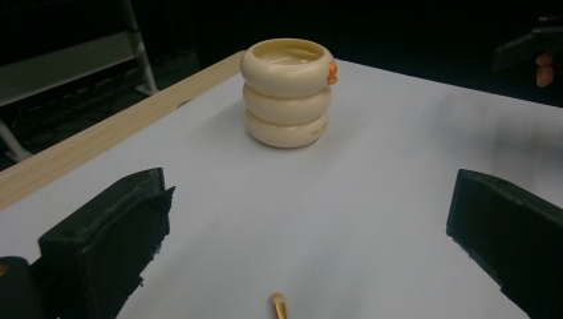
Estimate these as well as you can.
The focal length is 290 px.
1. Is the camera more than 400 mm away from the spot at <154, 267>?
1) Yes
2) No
2
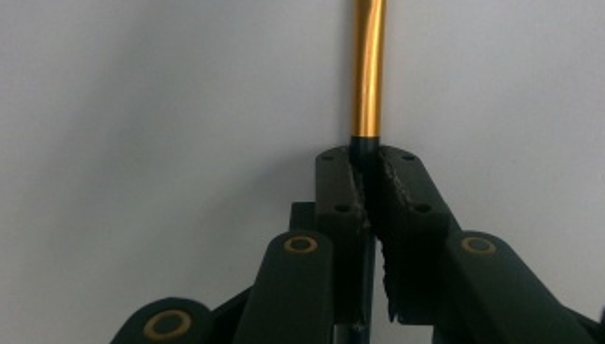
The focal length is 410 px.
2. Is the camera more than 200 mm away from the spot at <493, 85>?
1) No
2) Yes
1
